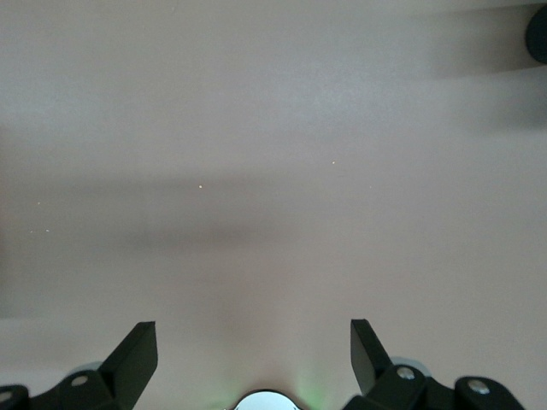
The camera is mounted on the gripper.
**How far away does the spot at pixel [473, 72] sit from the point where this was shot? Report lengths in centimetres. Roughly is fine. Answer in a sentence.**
Relative to the camera, the spot at pixel [473, 72] sits at a depth of 55 centimetres.

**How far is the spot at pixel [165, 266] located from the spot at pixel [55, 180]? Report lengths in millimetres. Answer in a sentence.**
The spot at pixel [55, 180] lies at a distance from the spot at pixel [165, 266] of about 259 millimetres.

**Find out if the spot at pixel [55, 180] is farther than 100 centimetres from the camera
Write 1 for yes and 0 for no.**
0

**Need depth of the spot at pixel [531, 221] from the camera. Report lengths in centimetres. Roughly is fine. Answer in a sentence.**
The spot at pixel [531, 221] lies at roughly 61 centimetres from the camera.

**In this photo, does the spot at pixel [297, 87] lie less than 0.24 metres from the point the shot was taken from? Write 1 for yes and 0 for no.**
0

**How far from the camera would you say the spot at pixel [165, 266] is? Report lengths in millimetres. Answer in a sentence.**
The spot at pixel [165, 266] lies at roughly 644 millimetres from the camera.

